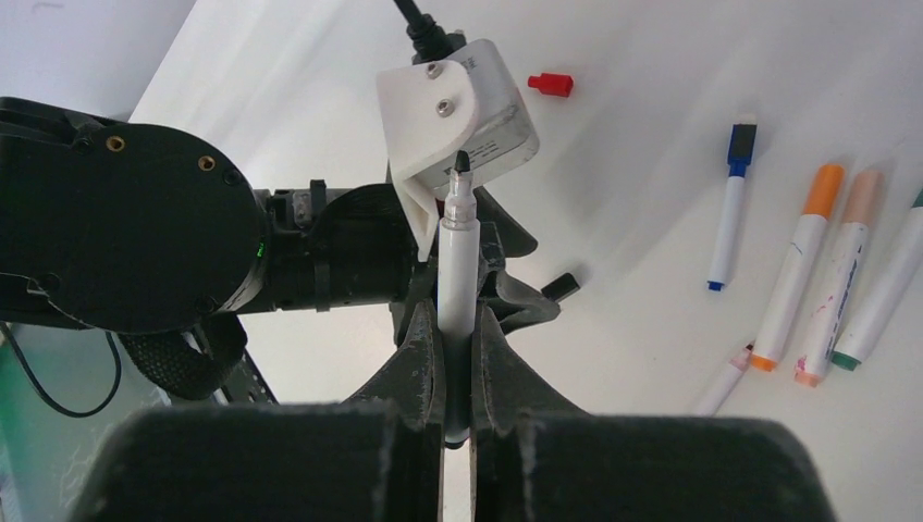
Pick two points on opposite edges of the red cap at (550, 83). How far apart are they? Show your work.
Actual size ≈ 3.5 cm
Endpoints: (528, 80), (572, 87)
Size in pixels = √((572 − 528)² + (87 − 80)²) = 45 px
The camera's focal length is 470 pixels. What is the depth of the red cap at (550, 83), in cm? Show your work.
Distance = focal length × actual size ÷ size in pixels = 470 × 3.5 ÷ 45 = 36.6 cm
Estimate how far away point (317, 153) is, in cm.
48.4
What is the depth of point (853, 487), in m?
0.240
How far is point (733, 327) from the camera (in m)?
0.278
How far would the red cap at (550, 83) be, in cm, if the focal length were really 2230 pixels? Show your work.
Distance = focal length × actual size ÷ size in pixels = 2230 × 3.5 ÷ 45 = 173.4 cm
